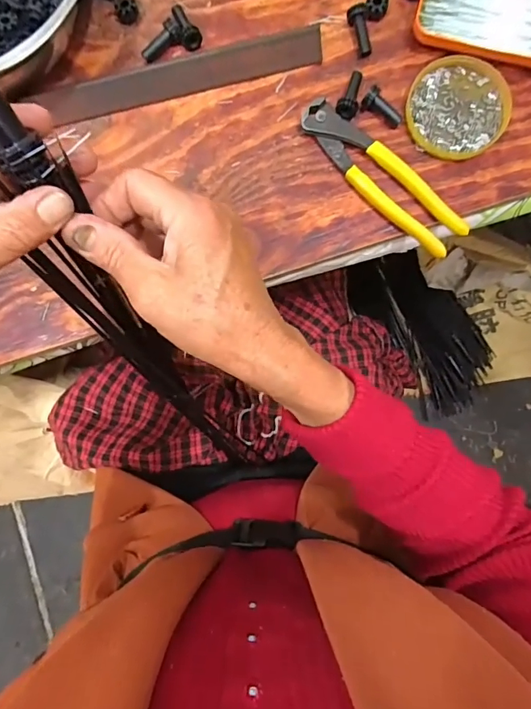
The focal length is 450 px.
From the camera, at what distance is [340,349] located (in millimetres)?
561

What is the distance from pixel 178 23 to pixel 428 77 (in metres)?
0.219

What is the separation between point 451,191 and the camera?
387 millimetres

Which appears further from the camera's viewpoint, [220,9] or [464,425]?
[464,425]

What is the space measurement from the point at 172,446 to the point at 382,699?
37.2 cm

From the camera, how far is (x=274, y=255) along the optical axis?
38.9cm

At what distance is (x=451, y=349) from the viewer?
1078mm

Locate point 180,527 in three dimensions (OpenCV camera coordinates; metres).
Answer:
(-0.076, 0.155, 0.407)

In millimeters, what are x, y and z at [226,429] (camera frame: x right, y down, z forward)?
(-45, 87, 531)

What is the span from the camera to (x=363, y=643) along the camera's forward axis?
186 mm

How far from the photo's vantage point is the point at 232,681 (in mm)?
194

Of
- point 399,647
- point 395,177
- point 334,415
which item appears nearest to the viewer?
point 399,647

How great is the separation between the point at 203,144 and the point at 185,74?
0.061m

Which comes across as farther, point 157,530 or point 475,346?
point 475,346

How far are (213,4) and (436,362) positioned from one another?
0.893 meters

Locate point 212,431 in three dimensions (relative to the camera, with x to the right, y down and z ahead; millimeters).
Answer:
(-60, 88, 518)

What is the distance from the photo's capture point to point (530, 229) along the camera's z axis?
1147 millimetres

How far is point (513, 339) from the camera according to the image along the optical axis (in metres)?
1.118

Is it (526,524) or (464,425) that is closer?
(526,524)

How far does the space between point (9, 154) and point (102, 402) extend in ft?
1.218

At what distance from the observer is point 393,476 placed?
26.0 centimetres

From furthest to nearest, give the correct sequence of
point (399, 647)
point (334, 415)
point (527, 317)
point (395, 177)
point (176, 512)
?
point (527, 317), point (176, 512), point (395, 177), point (334, 415), point (399, 647)

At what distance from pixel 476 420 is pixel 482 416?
0.016 meters
